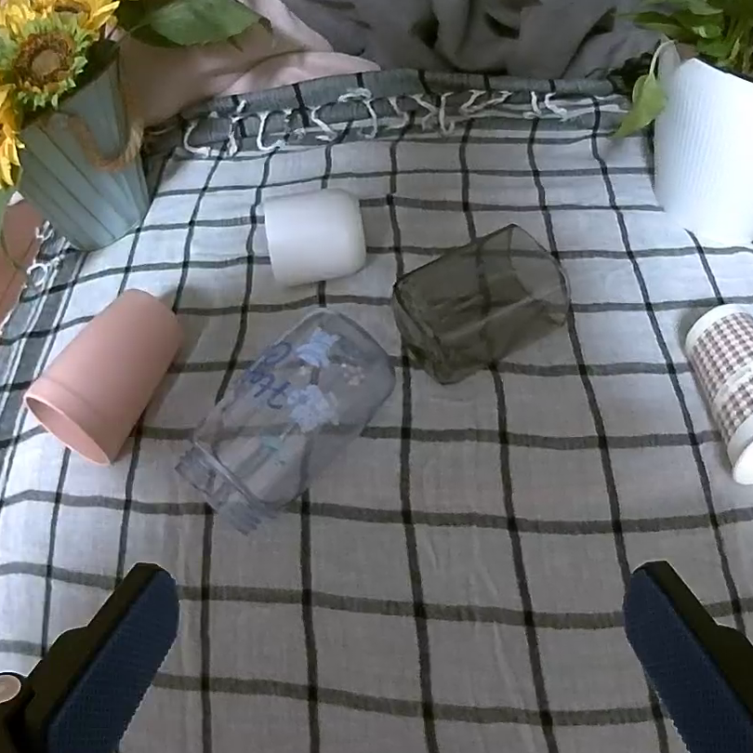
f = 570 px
[request] Could a parallel gripper set to 10 cm close around the white cup at pixel [316, 235]? Return a boolean.
[reply] True
[request] Please identify which of the sunflower vase at pixel [78, 151] and the white plant pot is nearest the camera. Reply in plain English.
[reply] When the sunflower vase at pixel [78, 151] and the white plant pot are compared by distance to the camera, the closer is the white plant pot.
[request] Depth comparison between the pink cup at pixel [94, 390] and the white cup at pixel [316, 235]: which is farther? Reply in plain English.
[reply] Ranking the pink cup at pixel [94, 390] and the white cup at pixel [316, 235] by depth, the farther comes out as the white cup.
[request] For the log: distance between the sunflower vase at pixel [78, 151] and the checked cloth at pixel [399, 693]? Reply in plain English.
[reply] The estimated distance from the checked cloth at pixel [399, 693] to the sunflower vase at pixel [78, 151] is 45.5 cm.
